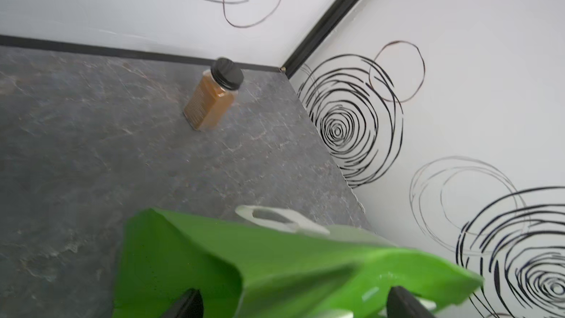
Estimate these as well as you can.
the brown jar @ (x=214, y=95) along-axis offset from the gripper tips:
26.6 centimeters.
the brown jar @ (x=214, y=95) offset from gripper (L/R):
Left 10.5 centimeters.
